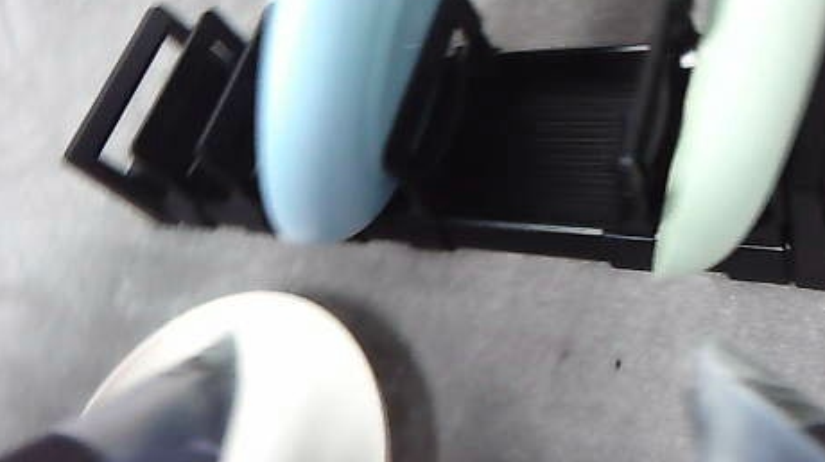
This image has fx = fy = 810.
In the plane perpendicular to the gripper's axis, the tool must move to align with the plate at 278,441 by nine centimetres to the left and seventeen centimetres down.
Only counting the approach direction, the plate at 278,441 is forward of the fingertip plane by twenty-one centimetres.
